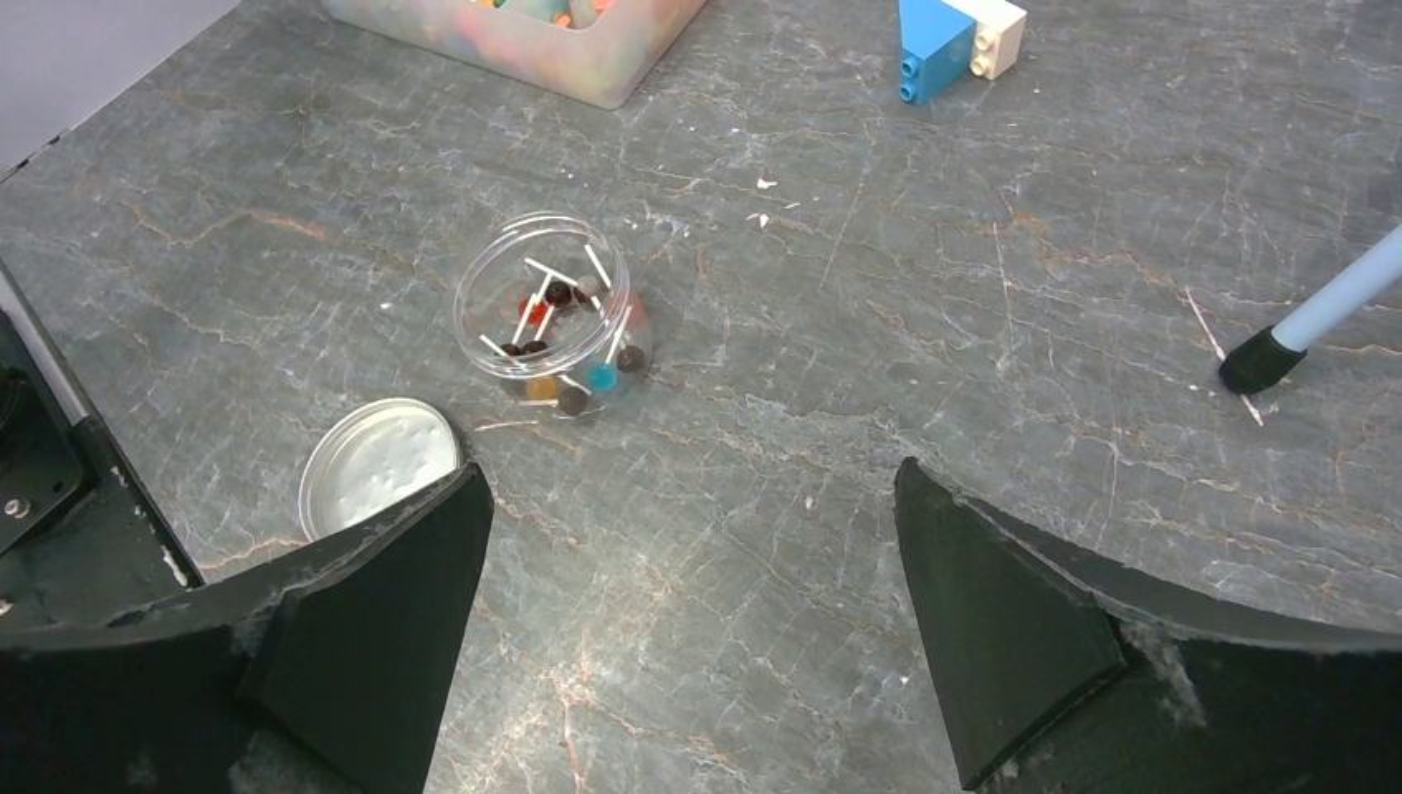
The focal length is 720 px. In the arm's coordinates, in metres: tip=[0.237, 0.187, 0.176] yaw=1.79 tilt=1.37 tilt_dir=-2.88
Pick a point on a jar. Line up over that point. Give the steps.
Jar: at (553, 330)
Spot straight below the gripper: (769, 621)
Gap right in the picture ≈ -0.107 m
Gap up in the picture ≈ 0.152 m
Picture right, in the arm's axes = (cos(yaw), sin(yaw)) = (cos(1.79), sin(1.79)) = (-0.217, 0.976)
Picture up, in the arm's axes = (-sin(yaw), cos(yaw)) = (-0.976, -0.217)
Move = gap right · picture right + gap up · picture up = -0.107 · (-0.217, 0.976) + 0.152 · (-0.976, -0.217) = (-0.125, -0.137) m
New position = tip + move = (0.237, 0.187) + (-0.125, -0.137) = (0.112, 0.050) m
Length of the move = √((-0.125)² + (-0.137)²) = 0.185 m
Lined up before the move (within 0.02 m)? 0.185 ≥ 0.02, so no
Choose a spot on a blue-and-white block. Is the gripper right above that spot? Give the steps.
Blue-and-white block: at (936, 37)
Spot straight below the gripper: (769, 621)
Gap right in the picture ≈ 0.105 m
Gap up in the picture ≈ 0.287 m
Picture right, in the arm's axes = (cos(yaw), sin(yaw)) = (cos(1.79), sin(1.79)) = (-0.217, 0.976)
Picture up, in the arm's axes = (-sin(yaw), cos(yaw)) = (-0.976, -0.217)
Move = gap right · picture right + gap up · picture up = 0.105 · (-0.217, 0.976) + 0.287 · (-0.976, -0.217) = (-0.303, 0.040) m
New position = tip + move = (0.237, 0.187) + (-0.303, 0.040) = (-0.066, 0.227) m
Length of the move = √((-0.303)² + 0.040²) = 0.306 m
Lined up (within 0.02 m)? 0.306 ≥ 0.02, so no
